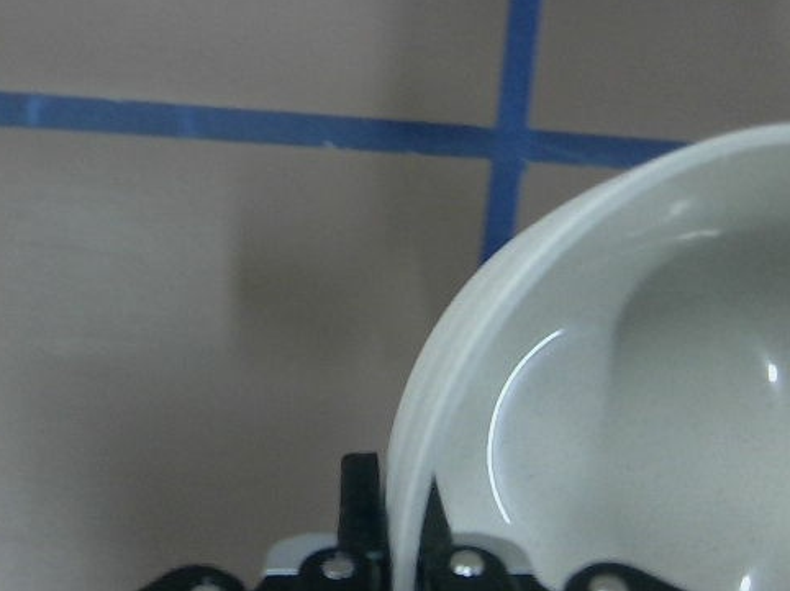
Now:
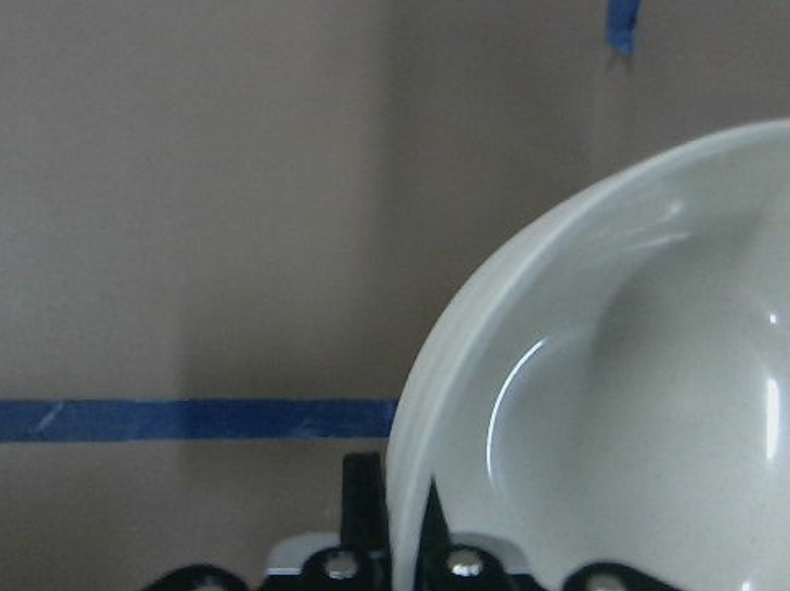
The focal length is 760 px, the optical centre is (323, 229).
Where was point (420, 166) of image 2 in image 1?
out of view
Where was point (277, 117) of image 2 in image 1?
out of view
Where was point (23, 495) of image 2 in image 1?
out of view
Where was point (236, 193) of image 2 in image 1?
out of view
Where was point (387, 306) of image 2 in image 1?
out of view
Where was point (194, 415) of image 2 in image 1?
out of view
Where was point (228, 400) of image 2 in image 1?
out of view
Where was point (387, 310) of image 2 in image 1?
out of view
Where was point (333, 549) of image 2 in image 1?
on the gripper
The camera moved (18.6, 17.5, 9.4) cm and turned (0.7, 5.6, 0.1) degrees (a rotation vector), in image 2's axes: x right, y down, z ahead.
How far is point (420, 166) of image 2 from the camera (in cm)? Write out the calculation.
In image 1: out of view, so can't triangulate
Depth ≈ 18.9 cm
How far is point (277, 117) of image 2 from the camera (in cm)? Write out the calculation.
In image 1: out of view, so can't triangulate
Depth ≈ 18.1 cm
